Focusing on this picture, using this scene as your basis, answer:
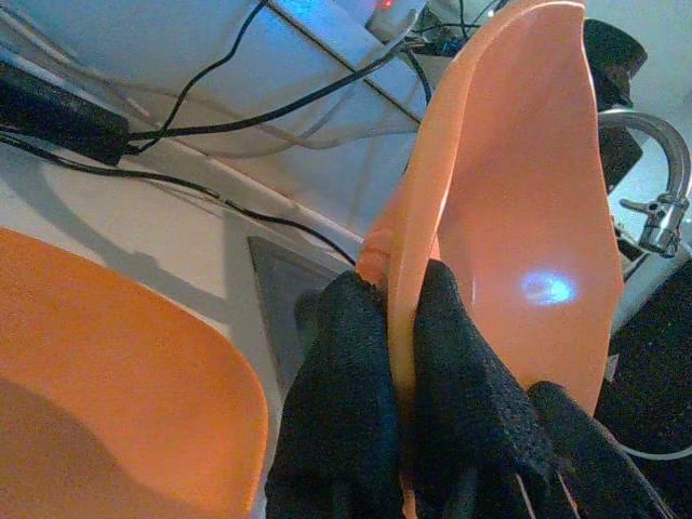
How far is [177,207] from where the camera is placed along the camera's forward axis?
0.409 meters

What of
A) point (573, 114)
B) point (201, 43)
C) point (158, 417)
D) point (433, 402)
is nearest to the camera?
point (433, 402)

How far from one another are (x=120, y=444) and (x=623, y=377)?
687mm

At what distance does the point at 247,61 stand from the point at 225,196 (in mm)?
143

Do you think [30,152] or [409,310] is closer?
[409,310]

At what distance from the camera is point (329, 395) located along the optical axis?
6.1 centimetres

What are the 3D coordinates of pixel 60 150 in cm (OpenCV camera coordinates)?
(-23.6, -9.3, 35.6)

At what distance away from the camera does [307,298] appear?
1.406 ft

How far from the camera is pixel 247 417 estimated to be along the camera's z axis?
0.218 meters

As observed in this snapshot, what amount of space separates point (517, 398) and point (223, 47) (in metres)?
0.430

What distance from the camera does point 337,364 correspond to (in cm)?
6.4

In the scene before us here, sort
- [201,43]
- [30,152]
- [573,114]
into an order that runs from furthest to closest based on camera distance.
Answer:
[201,43] > [30,152] > [573,114]

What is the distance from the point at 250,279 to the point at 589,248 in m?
0.271

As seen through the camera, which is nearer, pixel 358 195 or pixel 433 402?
pixel 433 402

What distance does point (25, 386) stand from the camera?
0.582 feet

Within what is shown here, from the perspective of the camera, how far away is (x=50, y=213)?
28.8cm

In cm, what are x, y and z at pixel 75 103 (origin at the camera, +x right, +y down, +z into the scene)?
(-23.5, -13.8, 37.3)

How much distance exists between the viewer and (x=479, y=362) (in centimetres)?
6.3

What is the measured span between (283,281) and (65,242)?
190 millimetres

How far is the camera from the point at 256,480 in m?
0.198

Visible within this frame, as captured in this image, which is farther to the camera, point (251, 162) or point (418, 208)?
point (251, 162)

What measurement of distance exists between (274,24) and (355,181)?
197 millimetres

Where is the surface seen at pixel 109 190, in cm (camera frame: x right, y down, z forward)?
(-19.7, -6.0, 35.9)
